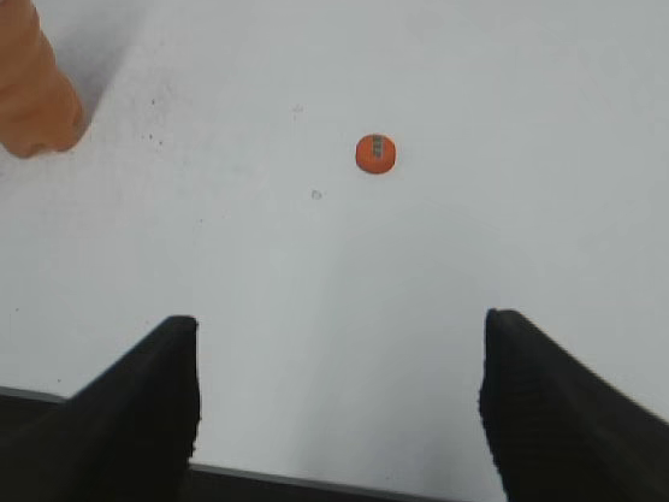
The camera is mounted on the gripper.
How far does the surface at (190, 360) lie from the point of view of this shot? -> Maybe 11.2 cm.
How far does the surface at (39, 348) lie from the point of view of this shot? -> Maybe 34.7 cm.
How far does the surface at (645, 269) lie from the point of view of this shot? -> Maybe 38.7 cm.
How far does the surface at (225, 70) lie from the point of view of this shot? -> Maybe 47.8 cm.
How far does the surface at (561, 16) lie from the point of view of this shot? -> Maybe 52.9 cm.
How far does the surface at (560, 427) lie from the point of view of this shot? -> Maybe 8.4 cm.
